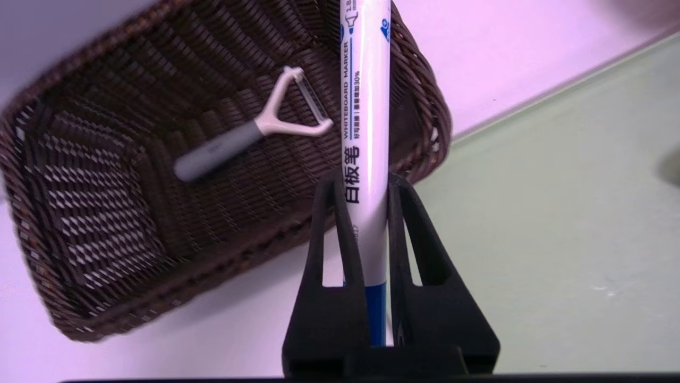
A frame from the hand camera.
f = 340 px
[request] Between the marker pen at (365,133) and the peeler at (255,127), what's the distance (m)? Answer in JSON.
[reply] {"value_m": 0.210}
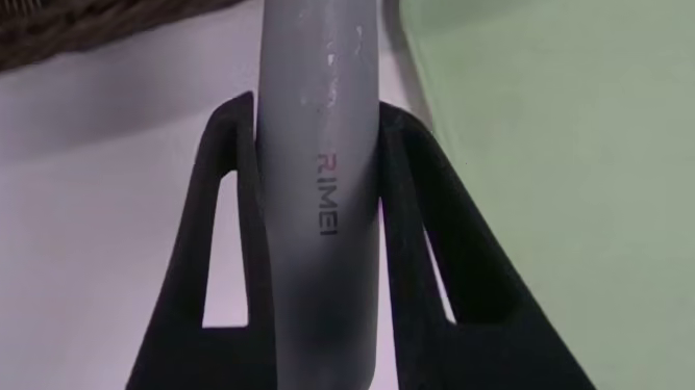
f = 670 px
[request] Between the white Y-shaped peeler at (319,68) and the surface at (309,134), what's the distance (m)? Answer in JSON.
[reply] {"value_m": 0.010}
